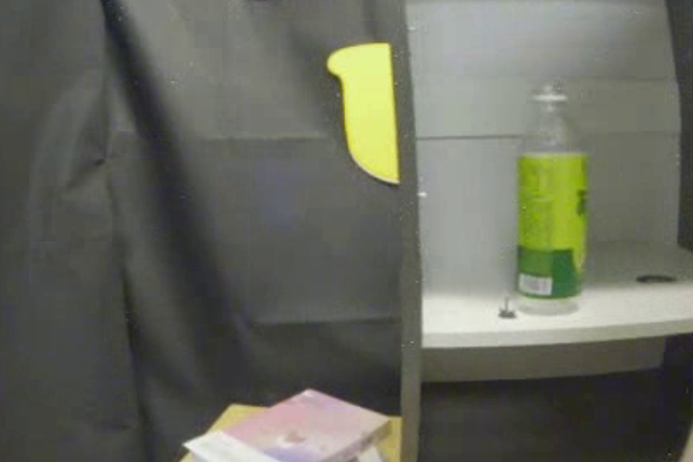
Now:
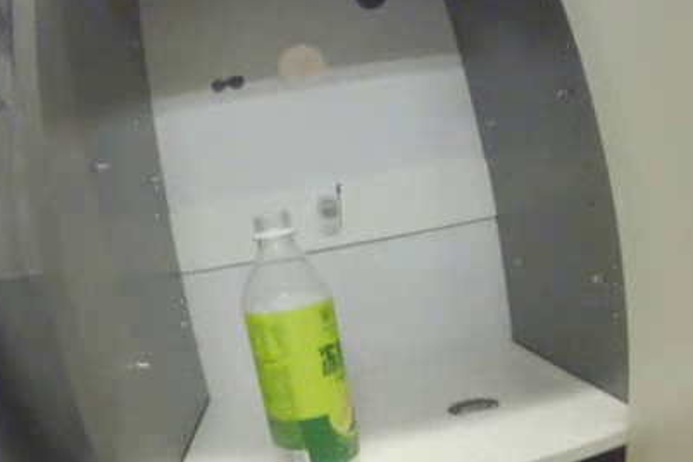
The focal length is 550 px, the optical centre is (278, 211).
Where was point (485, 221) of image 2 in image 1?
[671, 134]
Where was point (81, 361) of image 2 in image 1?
[414, 170]
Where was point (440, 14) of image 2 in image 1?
out of view
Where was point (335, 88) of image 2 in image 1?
[563, 5]
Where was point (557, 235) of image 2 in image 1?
out of view
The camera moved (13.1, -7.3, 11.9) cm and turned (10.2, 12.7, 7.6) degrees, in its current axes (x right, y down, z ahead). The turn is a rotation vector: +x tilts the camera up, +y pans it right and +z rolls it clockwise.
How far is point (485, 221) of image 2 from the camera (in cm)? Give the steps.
Same point in image 1: (671, 134)
Lens distortion: too large to triangulate
Estimated depth ≈ 62.7 cm
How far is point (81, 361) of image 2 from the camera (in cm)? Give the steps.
Same point in image 1: (414, 170)
Lens distortion: too large to triangulate
Estimated depth ≈ 31.1 cm
